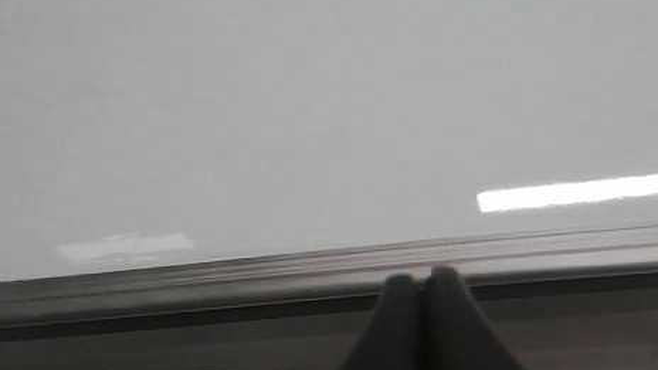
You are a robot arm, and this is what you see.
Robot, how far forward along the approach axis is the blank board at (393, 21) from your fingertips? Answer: Estimated 22.0 cm.
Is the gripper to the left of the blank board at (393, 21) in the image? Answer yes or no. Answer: No
